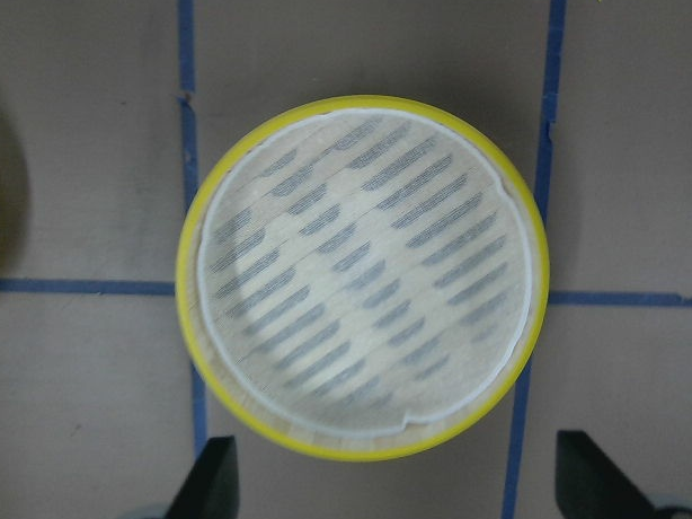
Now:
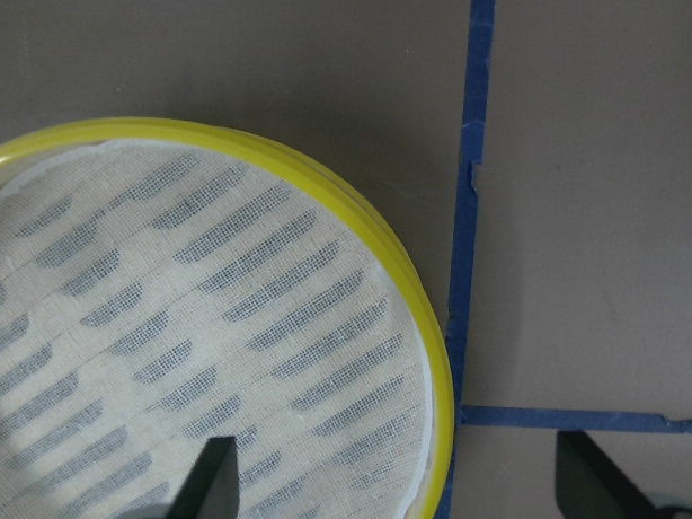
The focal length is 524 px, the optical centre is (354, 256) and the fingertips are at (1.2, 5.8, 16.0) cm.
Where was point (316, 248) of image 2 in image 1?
[453, 178]
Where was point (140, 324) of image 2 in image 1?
[338, 232]
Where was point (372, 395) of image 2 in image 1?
[488, 275]
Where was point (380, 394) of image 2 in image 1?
[493, 274]
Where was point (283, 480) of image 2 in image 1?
[427, 336]
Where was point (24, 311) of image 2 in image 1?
[263, 226]
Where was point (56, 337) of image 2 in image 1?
[283, 243]
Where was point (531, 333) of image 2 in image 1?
[587, 238]
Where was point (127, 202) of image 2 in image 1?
[334, 151]
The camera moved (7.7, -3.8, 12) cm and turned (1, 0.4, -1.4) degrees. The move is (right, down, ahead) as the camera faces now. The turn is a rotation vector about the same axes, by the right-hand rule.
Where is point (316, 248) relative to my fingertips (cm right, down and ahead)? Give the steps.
In image 1: (453, 178)
Lens distortion: small
Without the rotation = (453, 178) rotated by (-1, -0.4, 1.4) degrees = (451, 190)
Shift in x = 451 - 316 = 135 px
Pixels from centre = 451 - 354 = 97 px
Depth = (focal length * move right - pixels from centre * move ahead) / shift = (524 * 7.7 - 97 * 12) / 135 = (4034.8 - 1164) / 135 = 2870.8 / 135 = 21.3 cm
Right of the camera = (x - centre x) * depth / focal length = (316 - 354) * 21.3 / 524 = -1.5 cm
Down from the camera = (y - centre y) * depth / focal length = (248 - 256) * 21.3 / 524 = -0.3 cm
Offset = (right, down, depth) - fingertips = (-1.5, -0.3, 21.3) - (1.2, 5.8, 16.0) = (-2.7, -6.1, 5.3) cm
Would closing now pinch that exact spot? no
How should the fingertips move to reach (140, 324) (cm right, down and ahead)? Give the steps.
In image 1: (338, 232)
Lens distortion: small
Without the rotation = (338, 232) rotated by (-1, -0.4, 1.4) degrees = (335, 241)
Shift in x = 335 - 140 = 195 px
Pixels from centre = 335 - 354 = -19 px
Depth = (focal length * move right - pixels from centre * move ahead) / shift = (524 * 7.7 - (-19) * 12) / 195 = (4034.8 - (-228)) / 195 = 4262.8 / 195 = 21.9 cm
Right of the camera = (x - centre x) * depth / focal length = (140 - 354) * 21.9 / 524 = -8.9 cm
Down from the camera = (y - centre y) * depth / focal length = (324 - 256) * 21.9 / 524 = 2.8 cm
Offset = (right, down, depth) - fingertips = (-8.9, 2.8, 21.9) - (1.2, 5.8, 16.0) = (-10.1, -3.0, 5.9) cm
Would closing now pinch that exact spot? no
